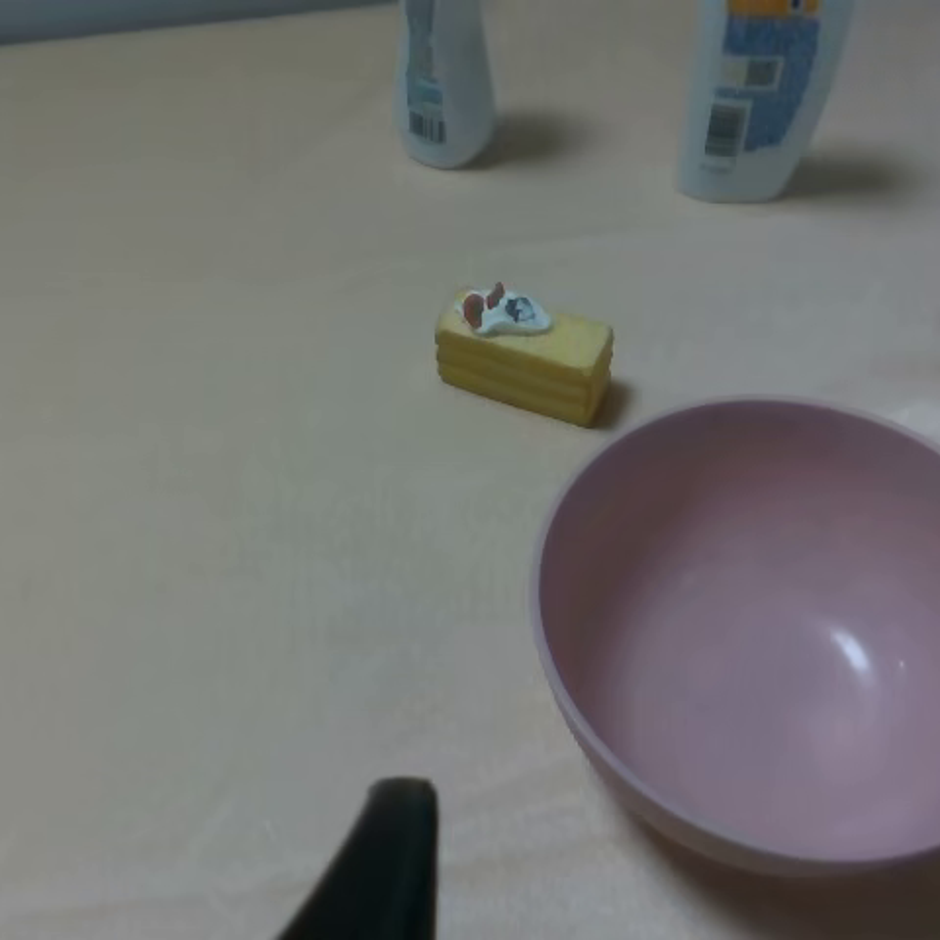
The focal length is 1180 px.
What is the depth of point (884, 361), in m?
0.500
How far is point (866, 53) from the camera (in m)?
0.630
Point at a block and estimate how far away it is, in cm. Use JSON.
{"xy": [525, 353], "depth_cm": 46.4}
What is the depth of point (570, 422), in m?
0.483
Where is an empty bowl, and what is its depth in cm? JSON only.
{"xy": [801, 627], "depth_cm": 41.2}
